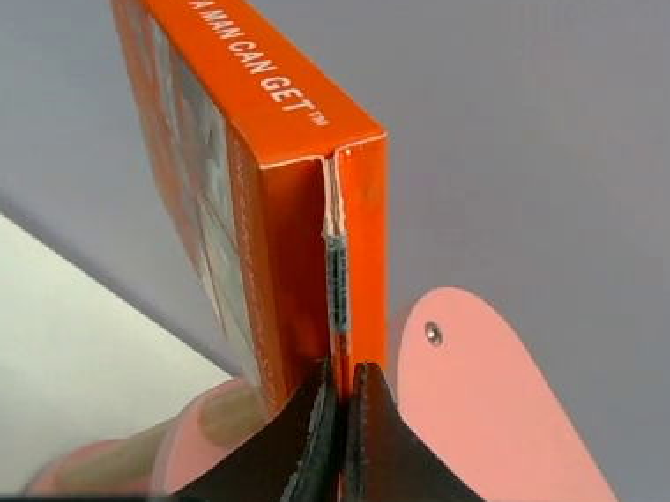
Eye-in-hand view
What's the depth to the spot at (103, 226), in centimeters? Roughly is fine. The depth is 61 cm.
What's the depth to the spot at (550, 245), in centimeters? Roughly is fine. The depth is 54 cm.
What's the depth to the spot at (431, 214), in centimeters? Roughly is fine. The depth is 54 cm.
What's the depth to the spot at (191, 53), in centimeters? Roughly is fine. The depth is 16 cm.
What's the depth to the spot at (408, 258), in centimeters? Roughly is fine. The depth is 58 cm.
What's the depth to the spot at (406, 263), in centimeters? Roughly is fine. The depth is 58 cm.
